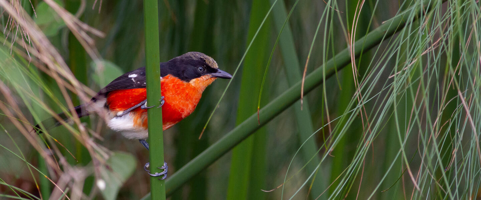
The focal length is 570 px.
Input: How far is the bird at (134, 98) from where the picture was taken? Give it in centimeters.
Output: 48.7 centimeters
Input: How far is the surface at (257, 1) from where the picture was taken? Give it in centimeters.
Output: 44.5 centimeters
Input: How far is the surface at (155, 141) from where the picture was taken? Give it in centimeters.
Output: 35.3 centimeters
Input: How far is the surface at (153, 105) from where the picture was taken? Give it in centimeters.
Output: 35.0 centimeters
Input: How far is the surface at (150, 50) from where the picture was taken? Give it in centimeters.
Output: 33.7 centimeters
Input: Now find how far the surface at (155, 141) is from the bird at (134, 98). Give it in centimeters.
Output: 14.2 centimeters
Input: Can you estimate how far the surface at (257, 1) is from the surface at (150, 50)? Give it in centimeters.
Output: 13.6 centimeters
